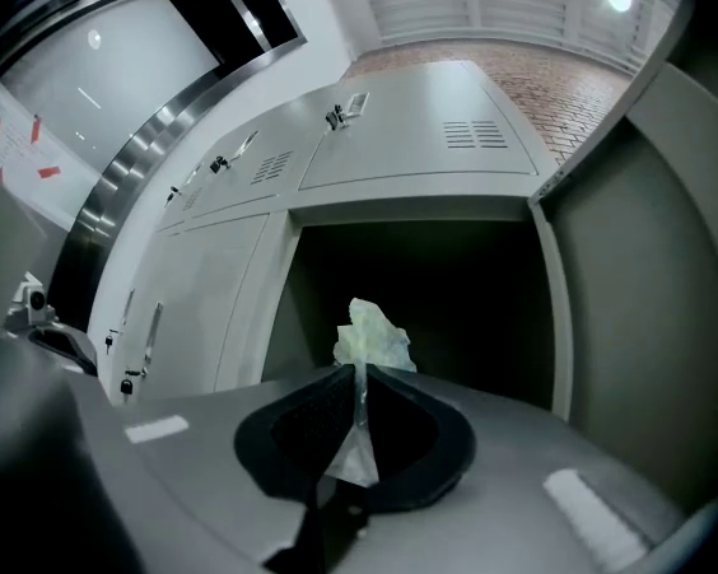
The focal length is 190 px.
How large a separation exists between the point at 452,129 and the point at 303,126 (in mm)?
270

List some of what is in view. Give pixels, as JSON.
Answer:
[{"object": "packet", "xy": [374, 336]}, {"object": "dark locker", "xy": [442, 287]}]

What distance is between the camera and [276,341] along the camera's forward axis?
20.1 centimetres

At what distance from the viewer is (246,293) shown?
186mm

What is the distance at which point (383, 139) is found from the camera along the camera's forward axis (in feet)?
0.660

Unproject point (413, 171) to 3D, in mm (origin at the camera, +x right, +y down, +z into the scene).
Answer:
(54, -117, 170)

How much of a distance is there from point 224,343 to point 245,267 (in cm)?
8.4

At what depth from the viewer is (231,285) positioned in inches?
7.82

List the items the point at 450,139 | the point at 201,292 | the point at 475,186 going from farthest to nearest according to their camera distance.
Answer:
the point at 201,292
the point at 450,139
the point at 475,186

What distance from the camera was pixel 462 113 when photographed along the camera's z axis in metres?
0.178

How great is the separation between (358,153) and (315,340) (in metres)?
0.261

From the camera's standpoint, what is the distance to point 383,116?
0.221 m

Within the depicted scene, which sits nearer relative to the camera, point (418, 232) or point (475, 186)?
point (475, 186)

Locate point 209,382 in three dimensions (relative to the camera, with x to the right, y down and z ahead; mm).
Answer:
(-158, 103, 166)

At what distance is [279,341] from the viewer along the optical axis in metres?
0.205

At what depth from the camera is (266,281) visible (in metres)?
0.187

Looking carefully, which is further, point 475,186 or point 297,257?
point 297,257

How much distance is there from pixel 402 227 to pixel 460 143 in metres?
0.119
